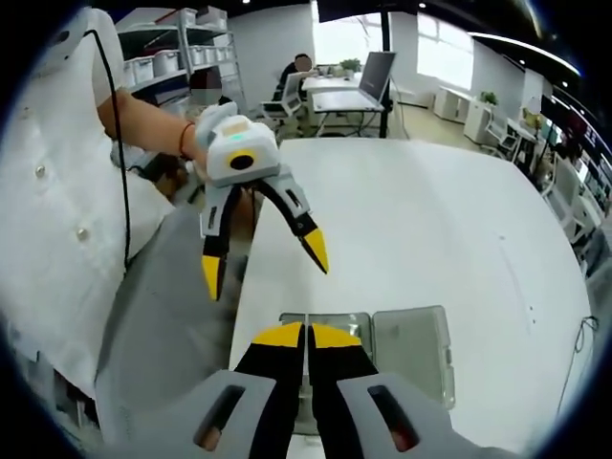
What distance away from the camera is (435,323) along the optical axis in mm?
227

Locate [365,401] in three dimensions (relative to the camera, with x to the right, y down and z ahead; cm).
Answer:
(1.8, 5.1, 4.4)

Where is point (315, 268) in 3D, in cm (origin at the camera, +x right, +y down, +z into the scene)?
(1.4, 5.8, 34.0)

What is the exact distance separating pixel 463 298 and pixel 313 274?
27.8 cm

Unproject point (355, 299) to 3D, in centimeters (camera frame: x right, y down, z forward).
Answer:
(7.5, 10.2, 29.6)

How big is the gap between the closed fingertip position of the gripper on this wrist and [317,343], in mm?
43

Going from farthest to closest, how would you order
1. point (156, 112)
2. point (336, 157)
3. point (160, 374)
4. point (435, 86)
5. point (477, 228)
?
point (435, 86), point (336, 157), point (477, 228), point (156, 112), point (160, 374)

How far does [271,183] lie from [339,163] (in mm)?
383

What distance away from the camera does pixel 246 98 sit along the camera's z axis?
2962 millimetres

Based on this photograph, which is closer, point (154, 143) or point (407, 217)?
point (154, 143)

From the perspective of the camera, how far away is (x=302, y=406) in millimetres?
194

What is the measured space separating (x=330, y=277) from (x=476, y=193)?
52.0cm

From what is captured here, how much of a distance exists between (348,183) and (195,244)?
14.76 inches

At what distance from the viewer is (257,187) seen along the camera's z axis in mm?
235

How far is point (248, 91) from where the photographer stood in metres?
2.87

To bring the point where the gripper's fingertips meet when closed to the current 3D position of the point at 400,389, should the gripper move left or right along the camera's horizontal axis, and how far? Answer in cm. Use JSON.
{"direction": "right", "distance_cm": 2.6}

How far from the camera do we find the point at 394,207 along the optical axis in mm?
419

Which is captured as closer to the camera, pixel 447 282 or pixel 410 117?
pixel 447 282

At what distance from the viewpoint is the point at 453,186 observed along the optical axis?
1.505ft

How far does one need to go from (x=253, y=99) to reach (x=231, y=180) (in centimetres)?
378.5

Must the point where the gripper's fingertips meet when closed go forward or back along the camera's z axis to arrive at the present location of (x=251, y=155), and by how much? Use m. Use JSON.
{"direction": "forward", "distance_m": 0.046}

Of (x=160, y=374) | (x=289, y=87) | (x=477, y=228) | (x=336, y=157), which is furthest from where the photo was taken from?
(x=289, y=87)

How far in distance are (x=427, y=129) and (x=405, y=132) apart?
613 millimetres

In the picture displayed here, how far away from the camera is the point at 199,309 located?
0.851ft

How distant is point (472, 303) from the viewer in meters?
0.25

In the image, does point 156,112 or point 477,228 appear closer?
point 156,112

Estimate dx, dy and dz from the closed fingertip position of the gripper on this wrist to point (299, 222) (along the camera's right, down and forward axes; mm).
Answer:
(-12, -74, 95)
